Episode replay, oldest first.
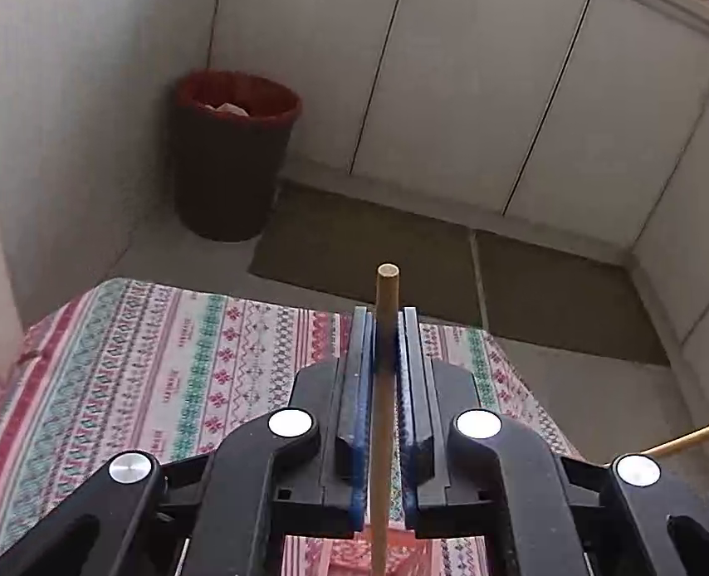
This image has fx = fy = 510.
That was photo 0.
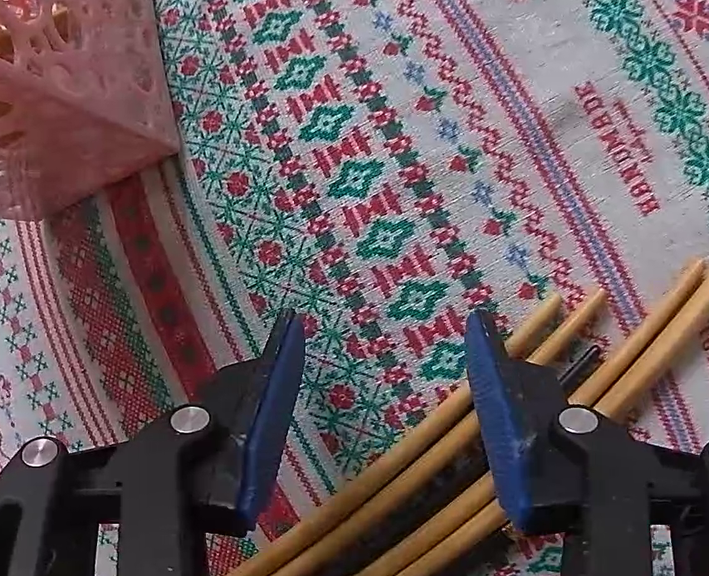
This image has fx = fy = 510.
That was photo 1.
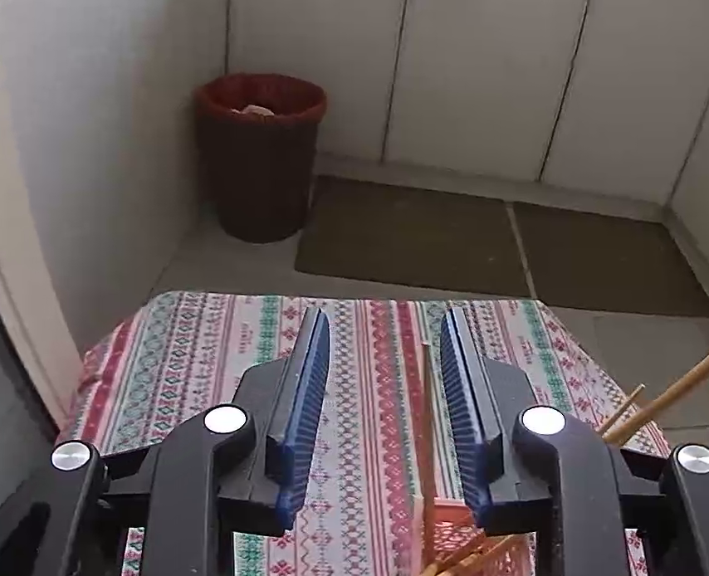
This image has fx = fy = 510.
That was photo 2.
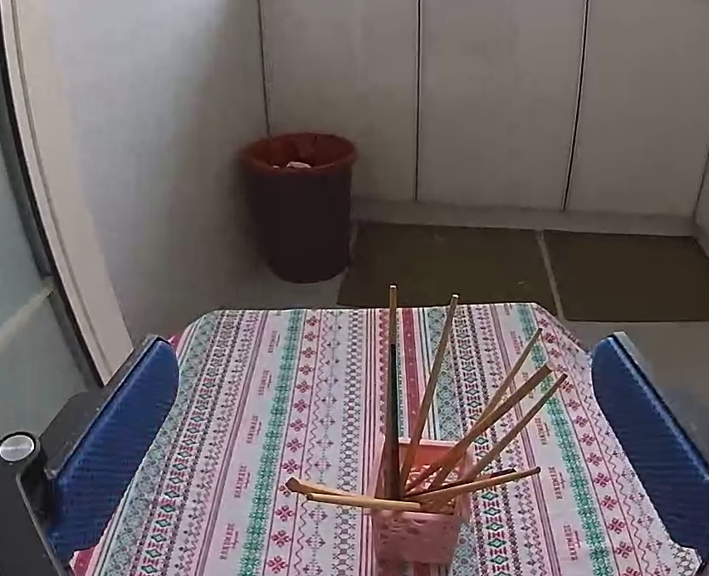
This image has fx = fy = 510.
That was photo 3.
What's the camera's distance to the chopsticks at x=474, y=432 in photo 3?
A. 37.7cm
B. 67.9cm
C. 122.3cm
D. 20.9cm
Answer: A.
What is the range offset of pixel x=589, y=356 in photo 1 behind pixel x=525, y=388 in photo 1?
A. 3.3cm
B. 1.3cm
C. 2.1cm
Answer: A.
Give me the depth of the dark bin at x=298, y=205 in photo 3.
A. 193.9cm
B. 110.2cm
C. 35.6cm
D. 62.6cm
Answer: B.
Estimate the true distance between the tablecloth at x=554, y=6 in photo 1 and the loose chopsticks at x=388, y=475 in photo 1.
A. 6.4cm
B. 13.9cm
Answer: B.
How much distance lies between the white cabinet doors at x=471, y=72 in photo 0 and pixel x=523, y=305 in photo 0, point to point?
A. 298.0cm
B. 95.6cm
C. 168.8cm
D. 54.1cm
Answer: D.
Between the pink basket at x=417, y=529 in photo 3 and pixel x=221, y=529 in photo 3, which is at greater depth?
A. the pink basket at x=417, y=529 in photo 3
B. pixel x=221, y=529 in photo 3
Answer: B.
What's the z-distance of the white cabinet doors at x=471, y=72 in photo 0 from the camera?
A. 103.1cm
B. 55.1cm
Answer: A.
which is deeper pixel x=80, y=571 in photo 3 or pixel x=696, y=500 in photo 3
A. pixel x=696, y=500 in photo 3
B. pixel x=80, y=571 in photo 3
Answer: B.
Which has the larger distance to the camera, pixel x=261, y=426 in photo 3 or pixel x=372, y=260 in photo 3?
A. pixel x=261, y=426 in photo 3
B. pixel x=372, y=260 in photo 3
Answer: B.
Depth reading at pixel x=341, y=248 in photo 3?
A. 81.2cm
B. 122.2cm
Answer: B.
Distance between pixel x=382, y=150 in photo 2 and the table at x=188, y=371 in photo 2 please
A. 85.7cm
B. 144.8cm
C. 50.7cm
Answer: A.
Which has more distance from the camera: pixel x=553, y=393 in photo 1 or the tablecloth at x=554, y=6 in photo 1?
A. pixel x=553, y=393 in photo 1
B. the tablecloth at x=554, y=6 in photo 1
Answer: B.
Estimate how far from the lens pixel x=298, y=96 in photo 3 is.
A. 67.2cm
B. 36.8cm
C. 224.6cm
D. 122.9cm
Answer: D.
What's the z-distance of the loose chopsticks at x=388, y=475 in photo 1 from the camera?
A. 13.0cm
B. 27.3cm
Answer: A.
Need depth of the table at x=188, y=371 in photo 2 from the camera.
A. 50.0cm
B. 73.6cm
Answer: A.
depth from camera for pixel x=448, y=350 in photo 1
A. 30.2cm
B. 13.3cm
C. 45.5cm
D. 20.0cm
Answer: B.
